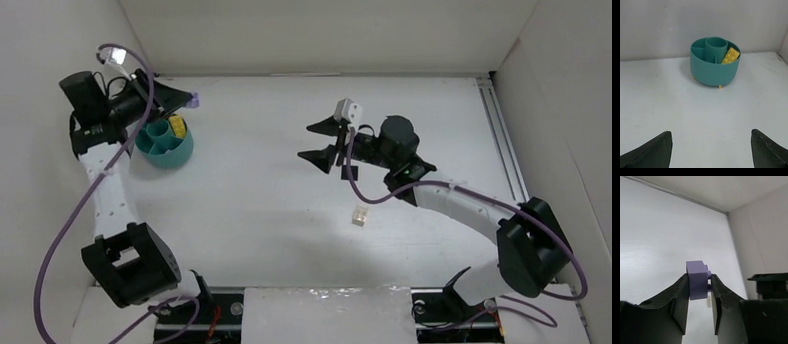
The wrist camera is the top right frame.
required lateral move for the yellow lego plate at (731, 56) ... right
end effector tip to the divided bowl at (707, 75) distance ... 16.3 in
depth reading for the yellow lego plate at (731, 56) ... 21.3 in
